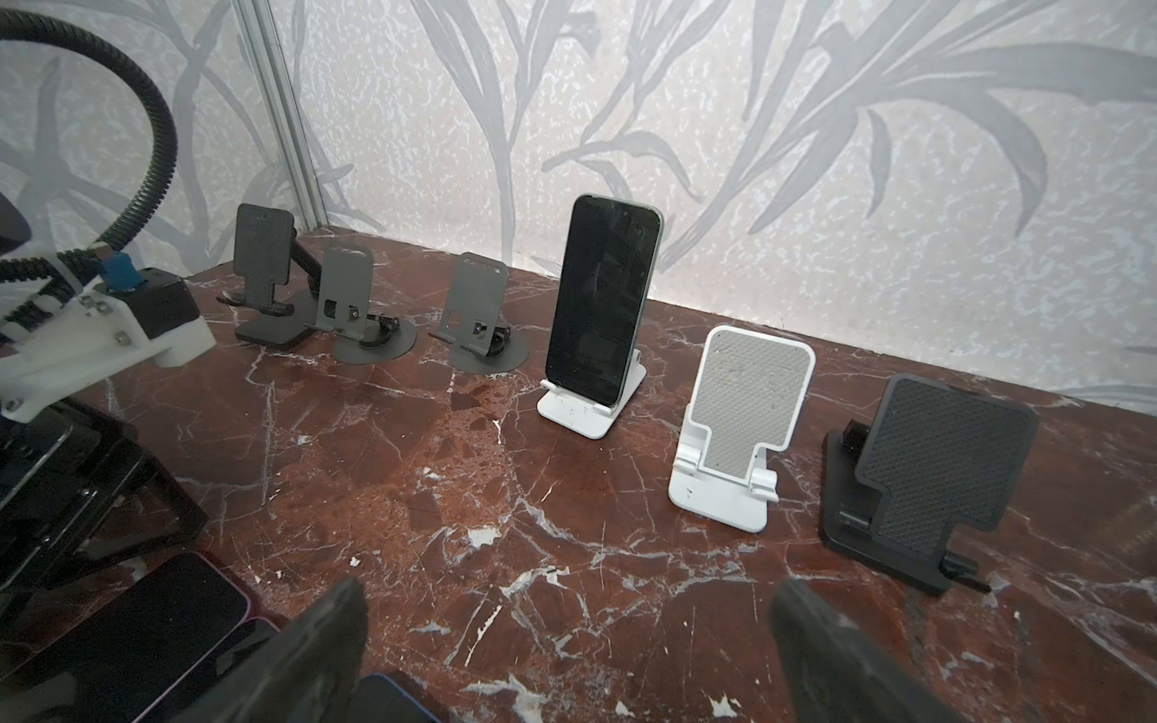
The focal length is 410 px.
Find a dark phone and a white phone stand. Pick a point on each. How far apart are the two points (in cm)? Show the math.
Dark phone: pixel (601, 301), depth ≈ 31.4 cm
White phone stand: pixel (592, 416), depth ≈ 34.6 cm
Gap in the image plane ≈ 8.7 cm
Depth gap = 34.6 - 31.4 = 3.2 cm
Straight-line distance = √(gap in the image plane² + depth gap²) = √(8.7² + 3.2²) = 9.3 cm
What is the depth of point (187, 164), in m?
0.575
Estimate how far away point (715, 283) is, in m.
0.538
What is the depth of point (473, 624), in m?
0.228
